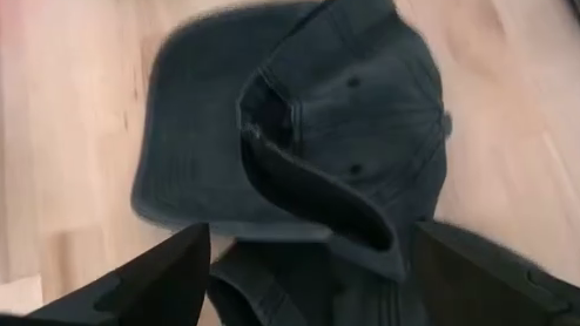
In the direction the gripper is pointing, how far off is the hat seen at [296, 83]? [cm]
16.9
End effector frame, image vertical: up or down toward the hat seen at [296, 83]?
up
